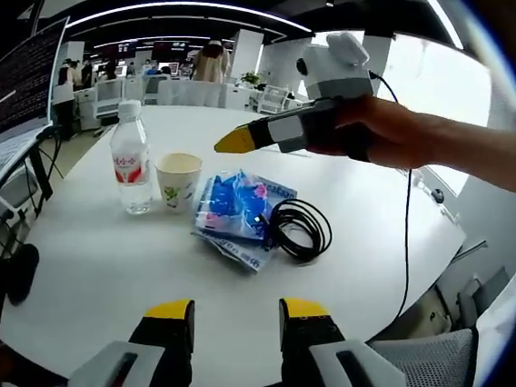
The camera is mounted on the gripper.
Which side of the image centre has room free of the paper cup, left or right?
(A) right
(B) left
A
Is the paper cup's pixel x-coordinate less than half the image width?
(A) yes
(B) no
A
